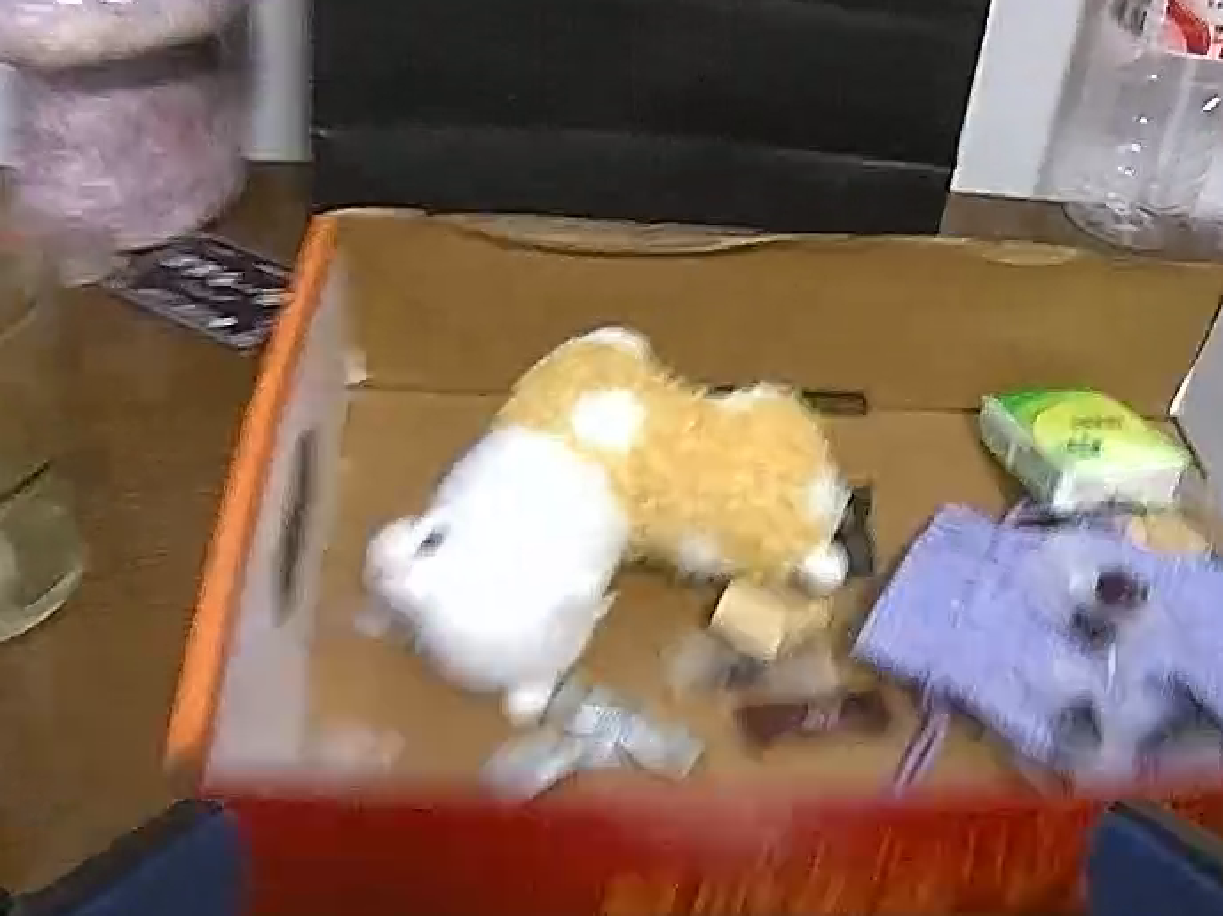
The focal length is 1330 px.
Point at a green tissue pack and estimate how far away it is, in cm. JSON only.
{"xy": [1088, 450], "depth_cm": 42.4}
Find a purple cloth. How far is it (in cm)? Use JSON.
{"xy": [1124, 645], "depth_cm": 37.7}
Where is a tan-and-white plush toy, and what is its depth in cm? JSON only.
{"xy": [627, 503], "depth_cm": 37.2}
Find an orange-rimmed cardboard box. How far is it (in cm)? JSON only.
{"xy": [254, 521], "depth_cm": 31.6}
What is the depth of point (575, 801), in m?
0.259
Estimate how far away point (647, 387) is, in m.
0.386
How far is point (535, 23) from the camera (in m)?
0.471
